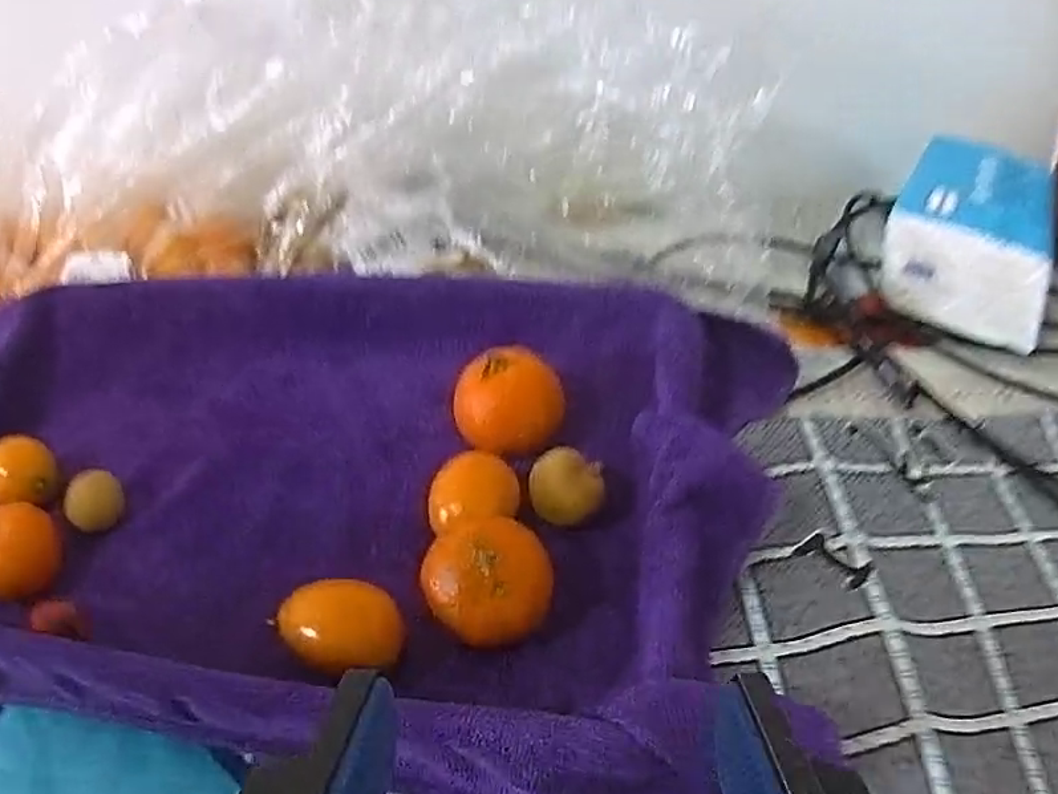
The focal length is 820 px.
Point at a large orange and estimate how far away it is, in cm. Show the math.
Location: (483, 576)
Edges: (425, 600), (551, 566)
Size in pixels = sqrt((551 - 425)^2 + (600 - 566)^2) = 131 px
Physical size: about 4.0 cm
Depth = focal length * physical size / size in pixels = 820 * 4.0 / 131 = 25.0 cm
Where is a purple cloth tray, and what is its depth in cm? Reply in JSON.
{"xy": [276, 433], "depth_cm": 33.2}
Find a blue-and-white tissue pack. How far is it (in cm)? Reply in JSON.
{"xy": [971, 229], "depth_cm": 34.8}
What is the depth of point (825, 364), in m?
0.37
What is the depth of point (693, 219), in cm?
41.3
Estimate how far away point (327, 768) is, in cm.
8.9
